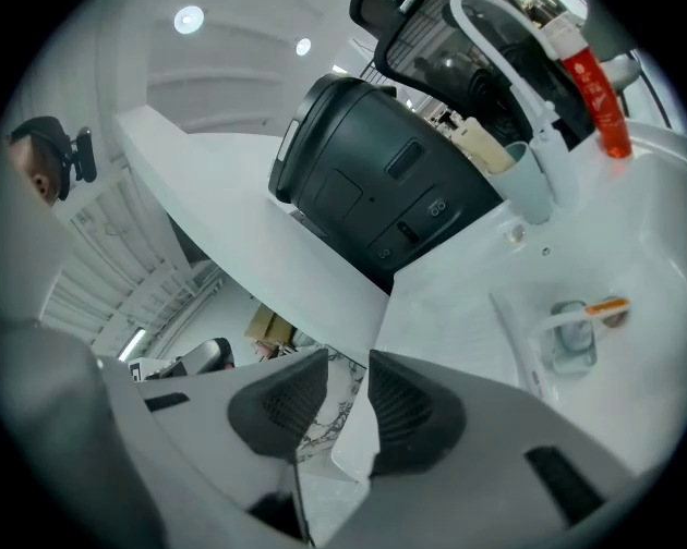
How far does the camera sit from the spot at pixel (475, 353)? Report lengths in cm. Format: JSON
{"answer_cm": 19.2}
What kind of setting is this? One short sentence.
It is a bright indoor space with white surfaces and round ceiling lights.
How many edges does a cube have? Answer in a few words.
Twelve edges
What's the camera's distance to the dark bin at (368, 181)? Report lengths in cm. Format: JSON
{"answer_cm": 43.3}
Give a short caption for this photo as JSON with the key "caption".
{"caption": "Wrist view of a gripper over a white basin beside a dark container"}
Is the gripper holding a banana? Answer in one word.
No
Find the real distance, not the image one, between the dark bin at (368, 181) and the spot at pixel (378, 177). Report lengths in cm. Format: JSON
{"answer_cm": 3.4}
What is the distance between the camera and the spot at pixel (378, 177)? Report lengths in cm. Format: JSON
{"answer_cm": 41.5}
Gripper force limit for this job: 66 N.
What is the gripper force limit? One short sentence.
The gripper force limit is 66 N.
